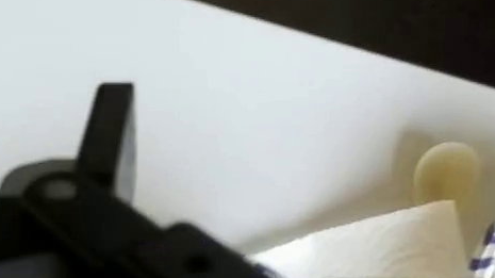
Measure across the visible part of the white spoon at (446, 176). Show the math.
Real span: about 3.8 cm
Opposite edges: (415, 166), (476, 186)
Apparent span = sqrt((476 - 415)^2 + (186 - 166)^2) = 64 px
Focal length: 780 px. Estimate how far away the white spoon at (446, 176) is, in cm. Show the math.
Distance from the camera = focal length * real span / apparent span = 780 * 3.8 / 64 = 46.3 cm
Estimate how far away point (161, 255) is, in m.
0.093
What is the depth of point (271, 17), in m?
1.177
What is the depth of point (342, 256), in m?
0.435
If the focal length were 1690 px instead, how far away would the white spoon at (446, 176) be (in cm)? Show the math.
Distance from the camera = focal length * real span / apparent span = 1690 * 3.8 / 64 = 100.3 cm
